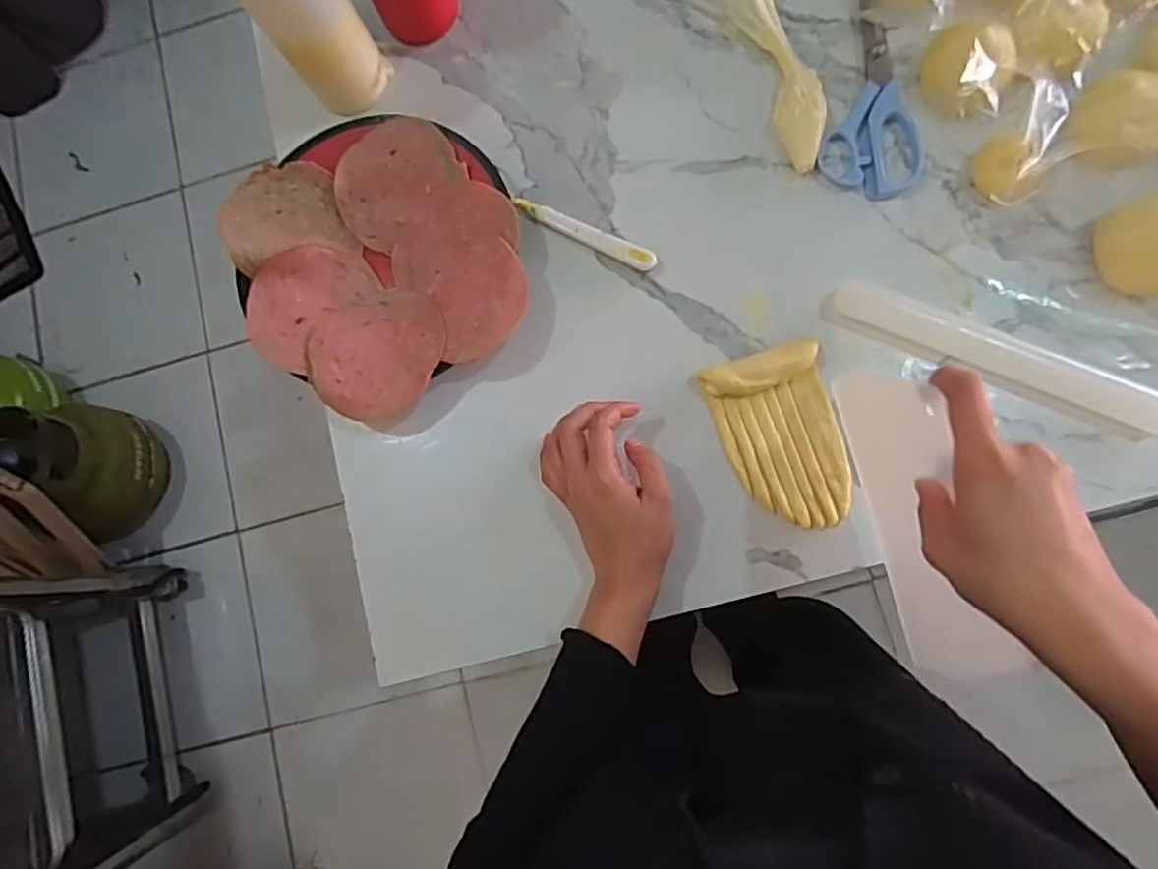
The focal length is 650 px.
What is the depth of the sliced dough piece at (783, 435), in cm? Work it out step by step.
Opposite edges: (765, 350), (816, 529)
Real span ≈ 13.0 cm
Span in pixels = √((816 - 765)² + (529 - 350)²) = 186 px
Depth = focal length × real span / span in pixels = 650 × 13.0 / 186 = 45.4 cm
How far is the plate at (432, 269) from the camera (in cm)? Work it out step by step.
Opposite edges: (245, 326), (518, 222)
Real span ≈ 22.2 cm
Span in pixels = √((518 - 245)² + (326 - 222)²) = 292 px
Depth = focal length × real span / span in pixels = 650 × 22.2 / 292 = 49.4 cm
